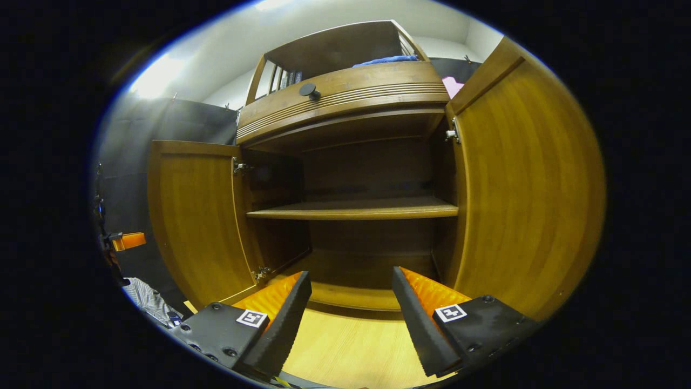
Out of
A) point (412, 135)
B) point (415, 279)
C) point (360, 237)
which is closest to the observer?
point (415, 279)

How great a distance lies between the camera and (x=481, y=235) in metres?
0.188

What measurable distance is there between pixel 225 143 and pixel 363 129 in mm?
1072

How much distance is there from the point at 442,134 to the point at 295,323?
0.447 metres

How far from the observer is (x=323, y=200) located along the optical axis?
2.525 feet

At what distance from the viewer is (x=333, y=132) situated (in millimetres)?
424

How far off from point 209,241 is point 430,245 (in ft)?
2.556

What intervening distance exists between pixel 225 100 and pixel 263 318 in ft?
5.405

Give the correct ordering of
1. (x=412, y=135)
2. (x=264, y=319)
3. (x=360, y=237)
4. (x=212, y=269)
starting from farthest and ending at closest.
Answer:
1. (x=360, y=237)
2. (x=412, y=135)
3. (x=212, y=269)
4. (x=264, y=319)

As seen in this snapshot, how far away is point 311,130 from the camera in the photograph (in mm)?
376

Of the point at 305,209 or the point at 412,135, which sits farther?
the point at 412,135

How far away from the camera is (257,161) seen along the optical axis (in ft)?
1.632

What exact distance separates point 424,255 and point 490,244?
0.550m

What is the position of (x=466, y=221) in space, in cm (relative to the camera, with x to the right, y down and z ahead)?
(19.9, 4.3, 23.6)

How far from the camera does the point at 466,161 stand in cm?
22.3

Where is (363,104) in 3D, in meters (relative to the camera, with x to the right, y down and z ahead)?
(0.034, -0.214, 0.296)

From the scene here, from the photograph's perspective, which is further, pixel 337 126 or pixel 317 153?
pixel 317 153

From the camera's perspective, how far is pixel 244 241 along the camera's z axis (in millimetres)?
437

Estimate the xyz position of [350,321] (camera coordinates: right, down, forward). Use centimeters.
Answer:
(1.2, 42.2, 40.2)

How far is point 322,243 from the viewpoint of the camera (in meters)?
0.800

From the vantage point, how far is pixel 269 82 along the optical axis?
1.727 ft

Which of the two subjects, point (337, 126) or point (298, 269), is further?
point (298, 269)

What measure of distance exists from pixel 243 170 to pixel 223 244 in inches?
9.74
